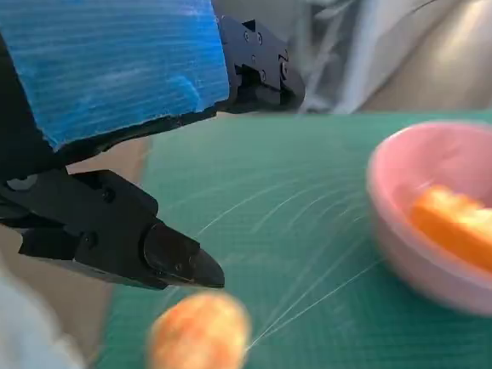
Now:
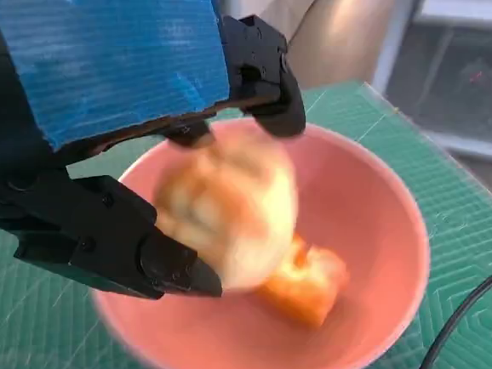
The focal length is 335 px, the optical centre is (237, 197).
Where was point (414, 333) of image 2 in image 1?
out of view
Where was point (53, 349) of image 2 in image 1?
[286, 259]
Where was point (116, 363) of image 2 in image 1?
[335, 279]
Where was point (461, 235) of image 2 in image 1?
out of view
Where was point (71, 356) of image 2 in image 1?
[300, 267]
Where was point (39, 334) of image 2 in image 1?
[273, 247]
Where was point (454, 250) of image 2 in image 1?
out of view
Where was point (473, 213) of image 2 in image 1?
out of view
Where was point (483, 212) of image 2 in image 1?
out of view
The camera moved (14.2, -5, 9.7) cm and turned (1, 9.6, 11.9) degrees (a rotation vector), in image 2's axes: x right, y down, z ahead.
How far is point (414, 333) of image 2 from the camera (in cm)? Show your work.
In image 1: out of view, so can't triangulate
Depth by eye ≈ 25.0 cm
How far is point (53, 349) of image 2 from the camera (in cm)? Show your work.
In image 1: (286, 259)
Lens distortion: small
With the camera's turn undone = (286, 259) rotated by (-1, -9.6, -11.9) degrees = (242, 259)
Shift in x = 242 - 53 = 189 px
Pixels from centre = 242 - 237 = 5 px
Depth = (focal length · move right - pixels from centre · move ahead) / shift = (335 · 14.2 - 5 · 9.7) / 189 = (4757 - 48.5) / 189 = 4708.5 / 189 = 24.9 cm
